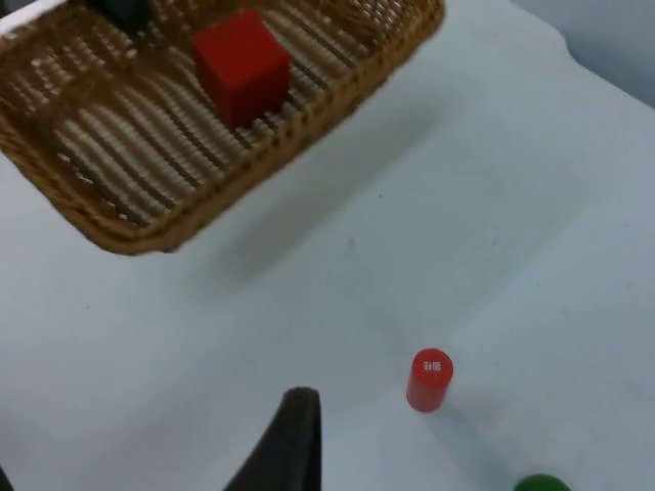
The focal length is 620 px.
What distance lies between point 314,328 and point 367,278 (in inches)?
2.62

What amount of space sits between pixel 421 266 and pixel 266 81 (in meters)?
0.211

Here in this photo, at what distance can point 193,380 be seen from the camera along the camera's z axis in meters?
0.505

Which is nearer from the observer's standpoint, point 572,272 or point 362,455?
point 362,455

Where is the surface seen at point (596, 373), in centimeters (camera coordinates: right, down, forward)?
(21.2, 8.7, 49.5)

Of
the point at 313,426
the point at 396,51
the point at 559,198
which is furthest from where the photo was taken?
the point at 559,198

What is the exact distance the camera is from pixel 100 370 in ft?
1.683

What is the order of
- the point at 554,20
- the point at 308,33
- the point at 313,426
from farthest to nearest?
the point at 554,20, the point at 308,33, the point at 313,426

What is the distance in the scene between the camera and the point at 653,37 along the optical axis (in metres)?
0.619

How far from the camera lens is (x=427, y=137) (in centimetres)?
63.1

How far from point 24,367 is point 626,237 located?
528mm

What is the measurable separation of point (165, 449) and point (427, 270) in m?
0.261

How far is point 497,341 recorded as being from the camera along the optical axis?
513 millimetres

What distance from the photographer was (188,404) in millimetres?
495

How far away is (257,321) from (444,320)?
158mm

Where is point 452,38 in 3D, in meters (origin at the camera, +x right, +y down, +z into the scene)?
(0.142, -0.253, 0.705)

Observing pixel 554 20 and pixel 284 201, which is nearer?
pixel 284 201

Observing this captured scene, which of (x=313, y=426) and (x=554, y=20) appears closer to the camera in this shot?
(x=313, y=426)

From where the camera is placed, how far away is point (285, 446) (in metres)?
0.088

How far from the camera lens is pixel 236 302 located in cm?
54.1

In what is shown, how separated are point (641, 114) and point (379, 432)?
424 millimetres

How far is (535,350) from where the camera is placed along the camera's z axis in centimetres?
50.7

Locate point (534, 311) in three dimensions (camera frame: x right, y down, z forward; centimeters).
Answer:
(17.4, 4.0, 52.5)
